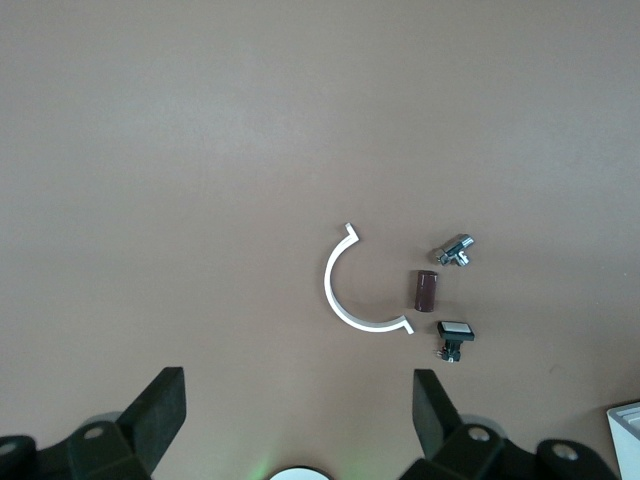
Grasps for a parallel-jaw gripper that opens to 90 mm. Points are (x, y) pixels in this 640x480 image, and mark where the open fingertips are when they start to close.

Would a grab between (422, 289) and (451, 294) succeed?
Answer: No

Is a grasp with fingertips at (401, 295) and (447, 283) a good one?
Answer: Yes

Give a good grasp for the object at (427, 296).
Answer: [[409, 288], [439, 291]]

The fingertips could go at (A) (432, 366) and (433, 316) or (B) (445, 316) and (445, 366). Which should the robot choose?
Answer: B

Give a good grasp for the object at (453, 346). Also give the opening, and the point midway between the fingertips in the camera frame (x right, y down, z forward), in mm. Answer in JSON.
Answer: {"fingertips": [[436, 341], [465, 341]], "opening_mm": 47, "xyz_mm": [207, 158, 626]}

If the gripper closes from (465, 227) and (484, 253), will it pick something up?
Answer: No

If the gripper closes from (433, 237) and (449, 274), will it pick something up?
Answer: Yes

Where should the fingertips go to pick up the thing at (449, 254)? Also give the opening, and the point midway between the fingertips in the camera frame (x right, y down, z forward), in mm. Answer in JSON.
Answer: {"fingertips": [[446, 238], [468, 267]], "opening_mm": 58, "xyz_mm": [210, 14, 604]}

